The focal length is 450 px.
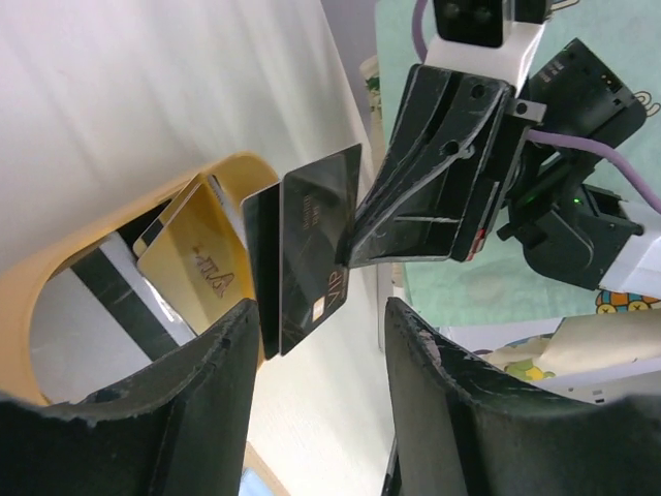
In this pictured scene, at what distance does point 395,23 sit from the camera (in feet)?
1.631

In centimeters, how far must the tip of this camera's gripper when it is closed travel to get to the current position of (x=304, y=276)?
3.9

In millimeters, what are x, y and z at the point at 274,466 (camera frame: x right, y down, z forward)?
(-38, 145, 294)

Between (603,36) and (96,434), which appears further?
(603,36)

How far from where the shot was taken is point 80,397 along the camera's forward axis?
0.171 m

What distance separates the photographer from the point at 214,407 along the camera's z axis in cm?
8.2

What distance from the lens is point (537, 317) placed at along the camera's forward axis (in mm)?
455

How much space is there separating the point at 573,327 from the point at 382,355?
0.662 feet

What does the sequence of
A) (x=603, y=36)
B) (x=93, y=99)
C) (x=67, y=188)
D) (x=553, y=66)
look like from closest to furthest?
(x=67, y=188)
(x=93, y=99)
(x=553, y=66)
(x=603, y=36)

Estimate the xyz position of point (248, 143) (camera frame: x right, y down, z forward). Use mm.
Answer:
(-62, -79, 338)

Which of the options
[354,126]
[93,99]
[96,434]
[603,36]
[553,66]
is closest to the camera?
[96,434]

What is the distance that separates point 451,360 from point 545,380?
0.435 metres

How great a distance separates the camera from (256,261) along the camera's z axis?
16.1 centimetres

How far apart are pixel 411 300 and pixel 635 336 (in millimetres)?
214

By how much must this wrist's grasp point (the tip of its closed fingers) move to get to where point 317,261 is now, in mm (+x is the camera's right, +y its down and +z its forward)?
(-2, -13, 42)

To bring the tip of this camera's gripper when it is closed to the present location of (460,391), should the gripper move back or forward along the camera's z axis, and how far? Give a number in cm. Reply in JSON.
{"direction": "back", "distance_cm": 7.8}

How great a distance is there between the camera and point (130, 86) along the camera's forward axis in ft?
0.795

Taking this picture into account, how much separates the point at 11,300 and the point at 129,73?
0.152m

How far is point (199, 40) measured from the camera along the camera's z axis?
30.6 cm

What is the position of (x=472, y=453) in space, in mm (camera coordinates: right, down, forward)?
(18, 26, 57)

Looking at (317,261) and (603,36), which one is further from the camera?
(603,36)

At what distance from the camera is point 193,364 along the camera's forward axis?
88 mm

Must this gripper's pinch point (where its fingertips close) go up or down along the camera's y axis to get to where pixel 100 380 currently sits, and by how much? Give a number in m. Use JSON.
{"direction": "down", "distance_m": 0.034}

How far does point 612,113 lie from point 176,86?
27.7 centimetres

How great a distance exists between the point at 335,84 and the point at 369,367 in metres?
0.326

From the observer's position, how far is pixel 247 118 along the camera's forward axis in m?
0.342

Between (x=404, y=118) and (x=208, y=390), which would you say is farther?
(x=404, y=118)
